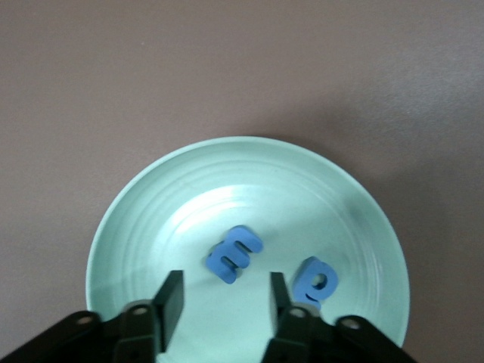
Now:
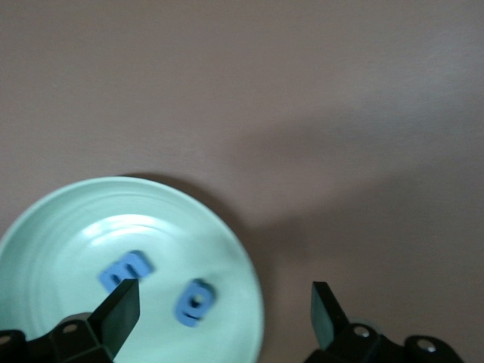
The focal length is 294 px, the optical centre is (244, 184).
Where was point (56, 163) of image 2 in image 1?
[145, 134]
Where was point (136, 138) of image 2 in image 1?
[234, 97]
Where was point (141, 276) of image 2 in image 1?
[251, 255]
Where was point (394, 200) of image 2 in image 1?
out of view
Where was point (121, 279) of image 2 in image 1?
[229, 259]
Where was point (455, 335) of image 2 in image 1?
out of view
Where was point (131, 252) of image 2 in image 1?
[239, 228]
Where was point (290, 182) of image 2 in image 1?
[421, 132]
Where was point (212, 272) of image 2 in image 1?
[335, 245]
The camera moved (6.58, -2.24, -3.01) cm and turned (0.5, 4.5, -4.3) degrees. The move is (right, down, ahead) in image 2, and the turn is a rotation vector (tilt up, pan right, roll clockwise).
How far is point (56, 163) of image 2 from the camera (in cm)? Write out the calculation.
Match in image 1: (145, 134)
Lens distortion: small
With the camera's turn undone = (145, 134) rotated by (-0.5, -4.5, 4.3) degrees = (123, 127)
Disparity in x = 123 - 56 = 67 px
Pixels from centre = 123 - 244 = -121 px
Depth = (focal length · move right - pixels from centre · move ahead) / disparity = (294 · 6.58 - (-121) · (-3.01)) / 67 = (1934.52 - 364.21) / 67 = 1570.31 / 67 = 23.4 cm
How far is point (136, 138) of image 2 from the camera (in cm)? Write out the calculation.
Match in image 1: (234, 97)
Lens distortion: small
With the camera's turn undone = (234, 97) rotated by (-0.5, -4.5, 4.3) degrees = (217, 98)
Disparity in x = 217 - 136 = 81 px
Pixels from centre = 217 - 244 = -27 px
Depth = (focal length · move right - pixels from centre · move ahead) / disparity = (294 · 6.58 - (-27) · (-3.01)) / 81 = (1934.52 - 81.27) / 81 = 1853.25 / 81 = 22.9 cm
